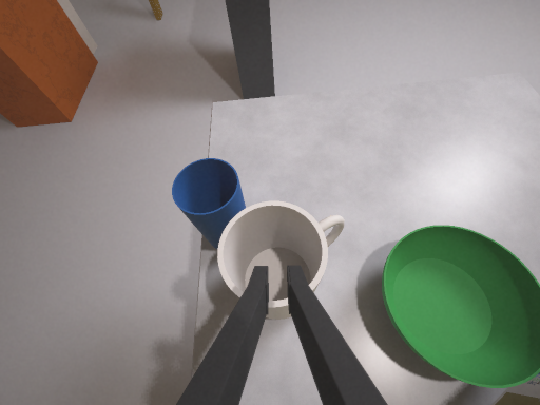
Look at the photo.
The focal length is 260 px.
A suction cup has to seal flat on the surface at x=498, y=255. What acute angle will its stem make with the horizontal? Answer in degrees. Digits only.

13

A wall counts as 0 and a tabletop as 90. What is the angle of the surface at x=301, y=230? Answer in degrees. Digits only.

1

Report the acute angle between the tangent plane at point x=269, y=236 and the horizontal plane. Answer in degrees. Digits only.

89

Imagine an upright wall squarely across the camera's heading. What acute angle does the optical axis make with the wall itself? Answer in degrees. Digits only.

30

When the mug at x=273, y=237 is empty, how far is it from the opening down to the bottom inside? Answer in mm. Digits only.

106

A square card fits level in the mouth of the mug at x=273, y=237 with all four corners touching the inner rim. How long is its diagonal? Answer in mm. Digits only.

83

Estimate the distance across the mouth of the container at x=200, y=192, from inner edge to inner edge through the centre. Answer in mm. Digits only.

63

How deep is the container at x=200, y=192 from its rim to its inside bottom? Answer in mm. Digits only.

110

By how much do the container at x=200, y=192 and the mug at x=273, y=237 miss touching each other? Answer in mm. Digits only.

13

